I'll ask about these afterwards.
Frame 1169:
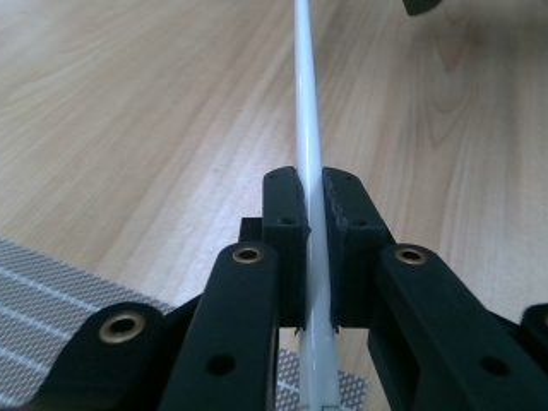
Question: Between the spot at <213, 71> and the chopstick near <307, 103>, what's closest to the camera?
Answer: The chopstick near <307, 103>.

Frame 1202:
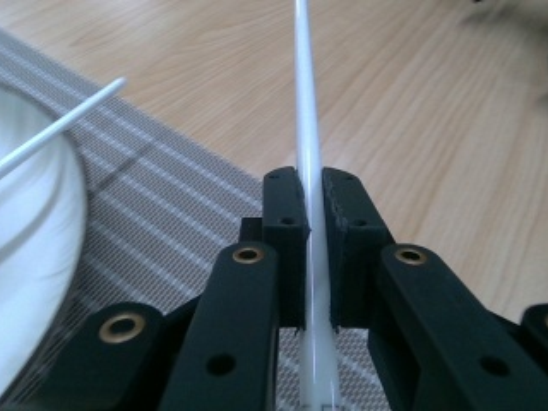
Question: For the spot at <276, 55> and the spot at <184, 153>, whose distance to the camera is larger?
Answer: The spot at <276, 55>.

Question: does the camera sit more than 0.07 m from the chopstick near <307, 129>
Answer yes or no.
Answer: Yes.

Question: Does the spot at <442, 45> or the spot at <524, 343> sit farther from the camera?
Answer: The spot at <442, 45>.

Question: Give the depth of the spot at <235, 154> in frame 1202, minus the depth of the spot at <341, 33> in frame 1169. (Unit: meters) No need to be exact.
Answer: -0.07 m.

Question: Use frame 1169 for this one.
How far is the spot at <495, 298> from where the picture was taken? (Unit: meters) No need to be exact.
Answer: 0.16 m.

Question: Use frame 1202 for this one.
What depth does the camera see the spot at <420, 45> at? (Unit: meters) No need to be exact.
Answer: 0.26 m.

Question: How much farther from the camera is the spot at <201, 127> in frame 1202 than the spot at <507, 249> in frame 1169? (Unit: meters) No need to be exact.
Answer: 0.03 m.

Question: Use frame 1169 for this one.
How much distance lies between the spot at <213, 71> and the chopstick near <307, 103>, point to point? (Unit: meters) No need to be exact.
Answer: 0.11 m.

